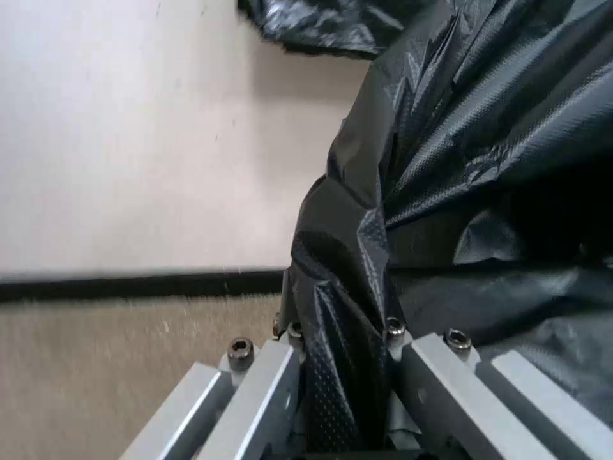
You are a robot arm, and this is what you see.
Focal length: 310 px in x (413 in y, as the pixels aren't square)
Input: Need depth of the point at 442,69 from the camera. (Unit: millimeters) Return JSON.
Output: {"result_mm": 138}
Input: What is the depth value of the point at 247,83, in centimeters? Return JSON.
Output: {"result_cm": 44.6}
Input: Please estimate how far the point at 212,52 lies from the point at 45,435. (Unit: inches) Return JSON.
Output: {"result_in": 18.5}
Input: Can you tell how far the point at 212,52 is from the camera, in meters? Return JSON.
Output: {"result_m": 0.416}
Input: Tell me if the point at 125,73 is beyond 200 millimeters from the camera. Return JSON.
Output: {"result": true}
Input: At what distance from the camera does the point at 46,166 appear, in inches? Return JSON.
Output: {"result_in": 17.4}
